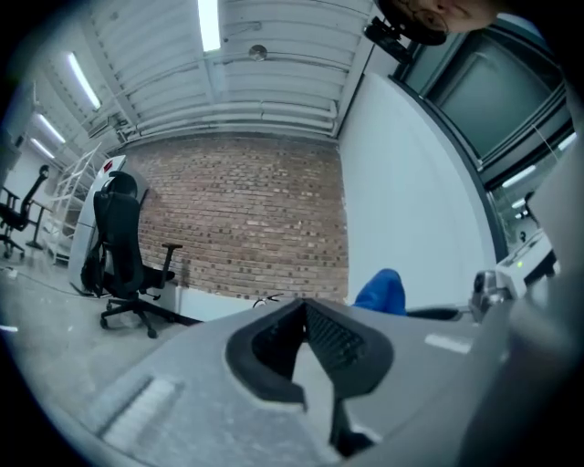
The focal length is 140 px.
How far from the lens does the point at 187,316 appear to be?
0.894 meters

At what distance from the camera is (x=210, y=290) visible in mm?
1052

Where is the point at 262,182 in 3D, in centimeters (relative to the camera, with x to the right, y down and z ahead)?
(-38.0, -53.4, 142.7)

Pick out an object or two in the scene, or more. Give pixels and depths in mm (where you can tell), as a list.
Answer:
- brick wall [247, 219]: 1291 mm
- black office chair [120, 261]

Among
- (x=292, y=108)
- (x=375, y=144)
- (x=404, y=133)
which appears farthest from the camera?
(x=292, y=108)

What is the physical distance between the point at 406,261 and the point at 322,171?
132.6 cm

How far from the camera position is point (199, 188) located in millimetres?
1308

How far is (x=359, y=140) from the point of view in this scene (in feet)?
4.033

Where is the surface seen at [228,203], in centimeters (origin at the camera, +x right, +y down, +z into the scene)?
(-70.4, -28.6, 130.8)

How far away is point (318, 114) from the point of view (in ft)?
4.421

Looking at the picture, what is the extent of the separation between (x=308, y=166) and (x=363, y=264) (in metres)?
1.262

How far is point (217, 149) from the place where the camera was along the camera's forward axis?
1.489 metres

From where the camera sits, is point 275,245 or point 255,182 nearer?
point 275,245

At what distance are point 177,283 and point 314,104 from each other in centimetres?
266.0

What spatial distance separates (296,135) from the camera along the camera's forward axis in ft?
5.674

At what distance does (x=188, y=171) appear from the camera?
53.05 inches

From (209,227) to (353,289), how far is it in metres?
1.494

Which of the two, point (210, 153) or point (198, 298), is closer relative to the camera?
point (198, 298)
